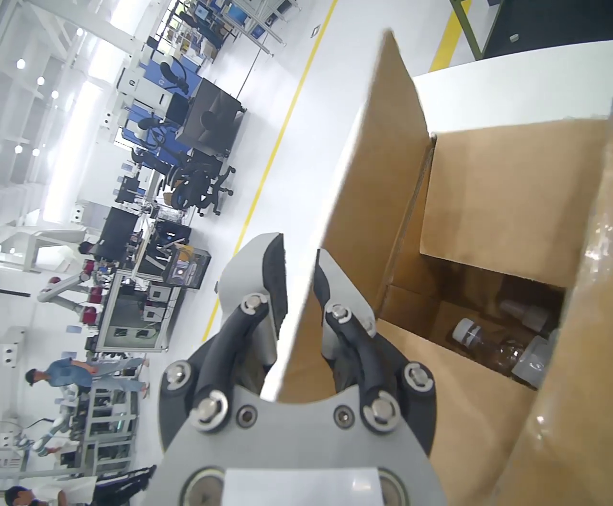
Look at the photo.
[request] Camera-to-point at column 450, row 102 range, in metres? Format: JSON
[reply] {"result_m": 0.38}
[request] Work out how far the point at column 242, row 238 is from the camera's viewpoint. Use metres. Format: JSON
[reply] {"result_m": 2.35}
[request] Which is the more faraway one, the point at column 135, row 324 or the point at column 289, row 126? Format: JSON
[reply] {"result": "point at column 135, row 324"}
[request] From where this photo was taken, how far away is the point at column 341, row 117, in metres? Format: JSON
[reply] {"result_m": 1.62}
